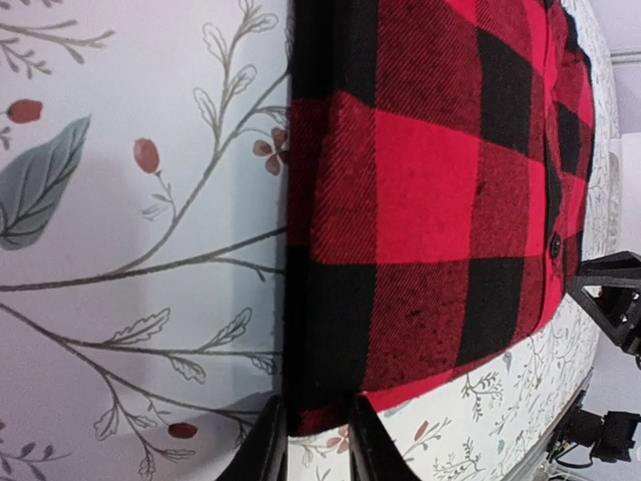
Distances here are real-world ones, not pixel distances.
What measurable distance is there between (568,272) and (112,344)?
274 millimetres

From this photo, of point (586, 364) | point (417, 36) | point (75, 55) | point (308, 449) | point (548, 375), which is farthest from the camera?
point (586, 364)

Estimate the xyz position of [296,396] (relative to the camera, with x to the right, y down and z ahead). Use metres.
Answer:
(-0.006, 0.045, 0.089)

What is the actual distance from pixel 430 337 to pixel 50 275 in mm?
103

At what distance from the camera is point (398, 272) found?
89 mm

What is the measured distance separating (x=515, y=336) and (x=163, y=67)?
0.512 ft

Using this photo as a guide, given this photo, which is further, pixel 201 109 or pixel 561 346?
pixel 561 346

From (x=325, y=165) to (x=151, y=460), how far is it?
92mm

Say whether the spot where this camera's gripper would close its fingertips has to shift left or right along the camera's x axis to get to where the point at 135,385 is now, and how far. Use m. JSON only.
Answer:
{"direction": "left", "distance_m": 0.045}

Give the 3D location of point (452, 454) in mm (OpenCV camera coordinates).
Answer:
(83, 135, 170)

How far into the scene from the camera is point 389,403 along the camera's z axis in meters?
0.10

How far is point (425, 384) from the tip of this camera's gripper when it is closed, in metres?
0.04

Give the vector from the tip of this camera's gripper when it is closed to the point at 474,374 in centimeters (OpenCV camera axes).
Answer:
(8.7, 2.5, 7.2)

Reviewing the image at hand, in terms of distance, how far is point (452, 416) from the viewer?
0.16 m

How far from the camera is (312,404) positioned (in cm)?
8.6

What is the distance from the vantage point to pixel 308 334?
83 millimetres

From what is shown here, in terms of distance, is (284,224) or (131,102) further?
(284,224)

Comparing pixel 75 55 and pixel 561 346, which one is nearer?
pixel 75 55

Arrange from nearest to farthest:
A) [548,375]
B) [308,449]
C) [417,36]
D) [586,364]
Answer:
[417,36], [308,449], [548,375], [586,364]

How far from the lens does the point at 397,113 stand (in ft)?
0.27

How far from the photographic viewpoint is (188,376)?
7.8cm

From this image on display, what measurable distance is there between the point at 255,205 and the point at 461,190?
60mm

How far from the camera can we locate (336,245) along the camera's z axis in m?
0.08

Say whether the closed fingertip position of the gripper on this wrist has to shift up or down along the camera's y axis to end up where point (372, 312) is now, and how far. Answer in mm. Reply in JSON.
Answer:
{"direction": "up", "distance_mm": 32}

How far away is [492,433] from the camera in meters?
0.21

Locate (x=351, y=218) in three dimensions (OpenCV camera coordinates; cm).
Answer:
(0.8, -0.4, 8.1)

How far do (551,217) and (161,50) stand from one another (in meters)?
0.16
